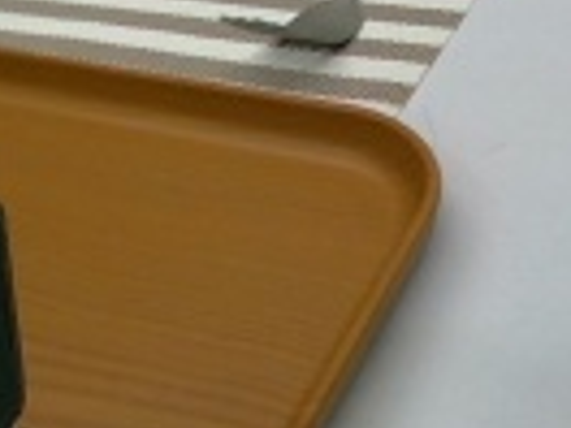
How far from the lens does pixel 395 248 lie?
0.193 m

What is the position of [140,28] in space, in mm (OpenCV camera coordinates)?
(-47, -62, 313)

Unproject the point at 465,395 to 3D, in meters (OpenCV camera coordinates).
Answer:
(0.034, 0.034, 0.178)

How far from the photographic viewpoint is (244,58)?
0.947ft

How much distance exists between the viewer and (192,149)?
0.250m

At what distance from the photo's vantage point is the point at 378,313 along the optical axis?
184 millimetres

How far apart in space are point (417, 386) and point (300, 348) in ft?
0.081

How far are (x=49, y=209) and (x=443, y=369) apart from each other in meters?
0.108

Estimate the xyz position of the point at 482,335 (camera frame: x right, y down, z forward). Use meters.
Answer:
(0.040, 0.024, 0.189)

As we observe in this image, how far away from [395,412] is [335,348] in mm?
17

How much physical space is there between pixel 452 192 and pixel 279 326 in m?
0.058

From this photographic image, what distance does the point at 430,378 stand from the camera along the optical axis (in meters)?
0.183

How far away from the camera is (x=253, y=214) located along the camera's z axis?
0.225m

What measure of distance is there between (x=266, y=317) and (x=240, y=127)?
6.9 cm

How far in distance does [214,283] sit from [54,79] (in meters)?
0.102

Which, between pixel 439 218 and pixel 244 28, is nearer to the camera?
pixel 439 218

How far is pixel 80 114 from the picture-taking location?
27.0cm

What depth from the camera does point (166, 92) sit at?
0.259 metres

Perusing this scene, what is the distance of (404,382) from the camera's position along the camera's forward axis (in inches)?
7.20
